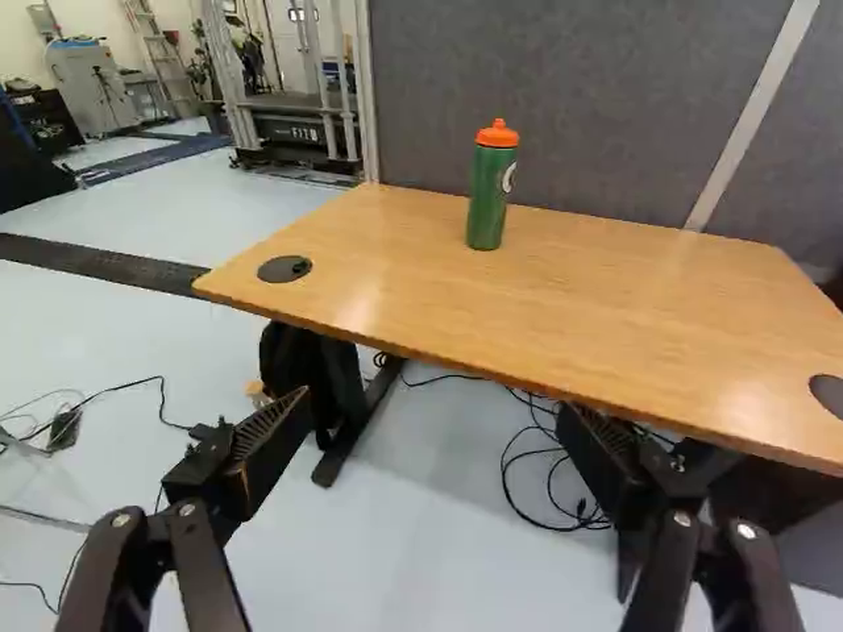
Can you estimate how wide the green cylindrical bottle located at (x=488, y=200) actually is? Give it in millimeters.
69mm
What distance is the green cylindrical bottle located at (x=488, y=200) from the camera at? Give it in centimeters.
56.5cm
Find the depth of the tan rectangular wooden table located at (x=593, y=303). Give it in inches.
20.0in
